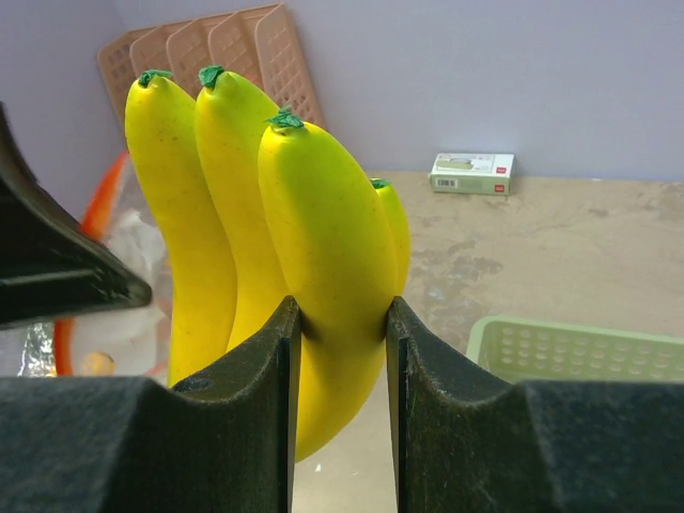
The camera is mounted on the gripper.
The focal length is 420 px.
1. How far off is pixel x=294, y=497 from whoever took this picture (centimeters)?
Pixel x=294, y=497 lies at roughly 39.2 centimetres from the camera.
2. Tell me how far into the scene pixel x=391, y=260 sits, measured from the camera. I need it in centimeters.
The camera depth at pixel x=391, y=260 is 12.7 centimetres.
3. What's the camera depth reading for pixel x=245, y=416 (centimeters)?
The camera's distance to pixel x=245, y=416 comes out to 6.7 centimetres.
4. From this vantage point, how far off is pixel x=604, y=175 (centimeters)?
The camera depth at pixel x=604, y=175 is 57.1 centimetres.
5. How much distance separates the camera from pixel x=80, y=70 (centimeters)?
The distance from the camera to pixel x=80, y=70 is 66.1 centimetres.
6. How far away does pixel x=236, y=306 sit from the point where this was shot (centimeters)?
Along the camera's viewing axis, pixel x=236, y=306 is 16.0 centimetres out.
7. Straight-line distance, pixel x=245, y=416 to pixel x=317, y=316 (centimeters)?
A straight line from pixel x=245, y=416 to pixel x=317, y=316 would be 6.2 centimetres long.
8. I'd like to know the distance between pixel x=391, y=260 and pixel x=80, y=70. I need it in centimeters.
The Euclidean distance from pixel x=391, y=260 to pixel x=80, y=70 measures 75.7 centimetres.
